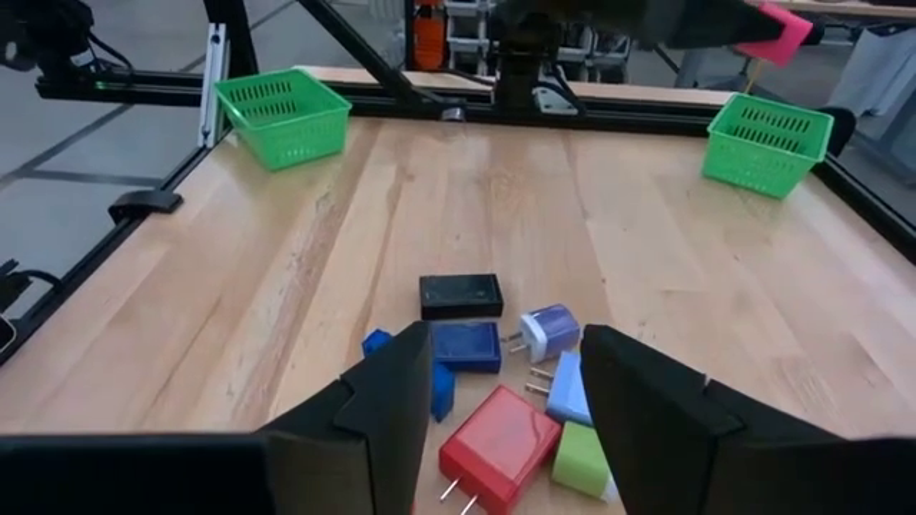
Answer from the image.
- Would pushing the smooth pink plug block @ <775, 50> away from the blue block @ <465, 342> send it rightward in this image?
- yes
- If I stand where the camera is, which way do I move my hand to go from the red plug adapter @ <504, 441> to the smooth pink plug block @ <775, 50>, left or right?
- right
